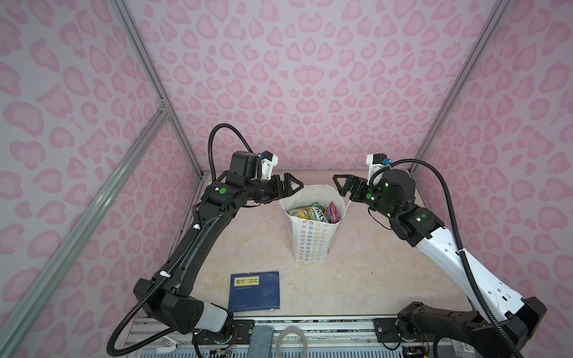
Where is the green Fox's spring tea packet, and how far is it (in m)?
(317, 211), 0.842 m
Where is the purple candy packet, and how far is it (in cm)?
(332, 215), 79.5 cm
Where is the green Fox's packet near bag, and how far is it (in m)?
(311, 212), 0.843 m
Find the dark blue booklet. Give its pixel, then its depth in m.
(261, 289), 0.827 m
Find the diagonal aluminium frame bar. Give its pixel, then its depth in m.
(124, 165), 0.702 m
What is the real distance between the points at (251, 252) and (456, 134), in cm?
100.7
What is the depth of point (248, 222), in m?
1.028
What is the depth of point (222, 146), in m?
1.126
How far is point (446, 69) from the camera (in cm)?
87.3
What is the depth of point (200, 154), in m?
1.170
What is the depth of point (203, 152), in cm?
115.9
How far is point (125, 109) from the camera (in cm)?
74.6
